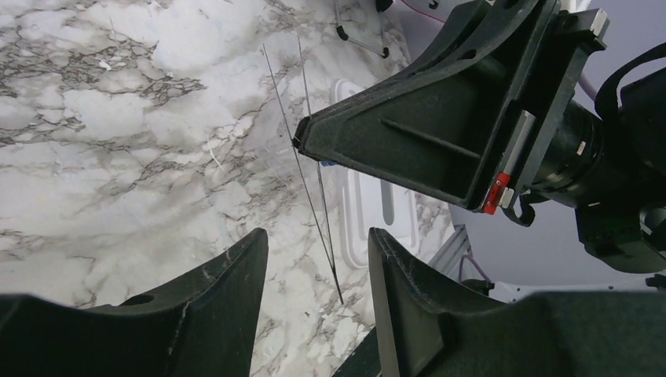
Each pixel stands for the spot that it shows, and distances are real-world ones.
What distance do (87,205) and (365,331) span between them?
0.390 meters

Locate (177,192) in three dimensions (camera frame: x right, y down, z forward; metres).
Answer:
(-0.147, 0.000, 0.314)

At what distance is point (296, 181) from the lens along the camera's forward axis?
434 mm

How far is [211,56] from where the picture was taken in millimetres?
362

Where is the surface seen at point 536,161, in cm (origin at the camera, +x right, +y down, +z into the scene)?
(9.0, -1.4, 15.2)

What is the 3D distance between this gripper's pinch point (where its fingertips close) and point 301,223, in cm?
28.5

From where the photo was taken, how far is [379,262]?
0.377 ft

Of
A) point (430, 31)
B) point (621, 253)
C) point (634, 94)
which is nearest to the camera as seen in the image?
point (634, 94)

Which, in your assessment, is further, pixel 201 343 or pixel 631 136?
pixel 631 136

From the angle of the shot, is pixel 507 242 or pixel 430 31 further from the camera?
pixel 507 242

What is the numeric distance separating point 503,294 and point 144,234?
19.11 inches

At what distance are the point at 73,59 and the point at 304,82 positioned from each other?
0.269m

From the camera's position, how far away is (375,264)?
128mm

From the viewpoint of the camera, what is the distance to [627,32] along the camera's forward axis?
1.914 ft

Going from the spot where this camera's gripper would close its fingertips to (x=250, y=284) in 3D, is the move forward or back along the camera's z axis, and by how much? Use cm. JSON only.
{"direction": "back", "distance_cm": 3.6}

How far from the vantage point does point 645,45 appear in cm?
57.6

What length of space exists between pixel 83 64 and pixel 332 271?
348mm

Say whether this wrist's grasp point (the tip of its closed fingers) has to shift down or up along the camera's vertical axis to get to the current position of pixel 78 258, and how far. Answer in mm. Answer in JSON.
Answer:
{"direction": "down", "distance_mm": 30}

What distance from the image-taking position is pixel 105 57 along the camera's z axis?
0.282 meters

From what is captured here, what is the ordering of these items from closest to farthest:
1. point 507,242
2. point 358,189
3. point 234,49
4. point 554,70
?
1. point 554,70
2. point 234,49
3. point 358,189
4. point 507,242

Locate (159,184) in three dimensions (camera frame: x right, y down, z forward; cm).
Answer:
(-15.7, -0.7, 30.2)

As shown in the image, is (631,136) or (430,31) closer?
(631,136)

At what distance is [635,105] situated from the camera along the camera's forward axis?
0.173 m

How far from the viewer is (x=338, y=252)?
0.480 m

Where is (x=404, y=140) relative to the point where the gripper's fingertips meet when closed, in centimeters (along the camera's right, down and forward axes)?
(3.8, -4.2, 0.1)

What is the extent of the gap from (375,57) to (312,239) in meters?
0.390

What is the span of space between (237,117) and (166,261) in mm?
169
